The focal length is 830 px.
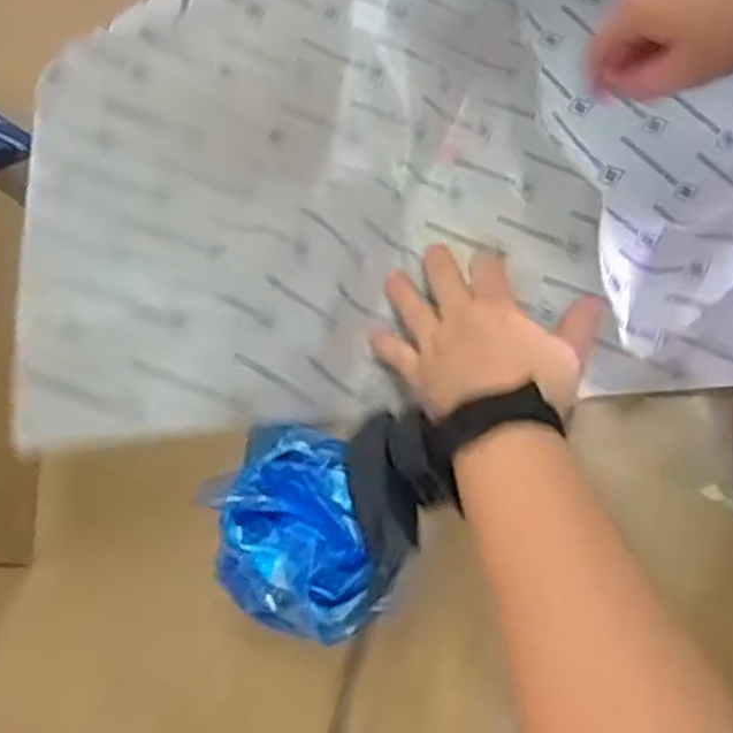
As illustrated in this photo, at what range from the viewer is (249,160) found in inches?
19.63

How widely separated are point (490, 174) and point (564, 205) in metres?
0.05

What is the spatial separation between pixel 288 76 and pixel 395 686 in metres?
0.35

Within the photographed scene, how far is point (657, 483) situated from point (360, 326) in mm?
192

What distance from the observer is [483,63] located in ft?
1.72

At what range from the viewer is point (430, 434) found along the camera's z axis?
406 millimetres

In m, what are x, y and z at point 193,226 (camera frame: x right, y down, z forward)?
(-0.090, -0.078, 0.469)

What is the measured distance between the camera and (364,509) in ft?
1.28

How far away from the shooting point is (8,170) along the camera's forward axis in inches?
20.21

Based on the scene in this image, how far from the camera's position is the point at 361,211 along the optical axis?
1.667ft

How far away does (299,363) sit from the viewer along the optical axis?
0.47 meters

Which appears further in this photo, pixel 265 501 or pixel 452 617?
pixel 452 617

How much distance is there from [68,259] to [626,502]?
315mm

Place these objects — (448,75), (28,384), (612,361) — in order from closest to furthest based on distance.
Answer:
(28,384) < (612,361) < (448,75)

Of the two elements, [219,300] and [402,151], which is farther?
[402,151]

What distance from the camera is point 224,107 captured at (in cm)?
50.3

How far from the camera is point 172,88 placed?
1.637ft

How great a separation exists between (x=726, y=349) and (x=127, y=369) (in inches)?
12.53

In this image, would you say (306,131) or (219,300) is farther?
(306,131)

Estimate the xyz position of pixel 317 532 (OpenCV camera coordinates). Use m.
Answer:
(-0.020, 0.076, 0.439)

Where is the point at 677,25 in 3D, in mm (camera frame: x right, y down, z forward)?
(138, -151, 337)

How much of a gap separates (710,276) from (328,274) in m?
0.21

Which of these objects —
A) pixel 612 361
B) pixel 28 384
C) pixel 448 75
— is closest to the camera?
pixel 28 384
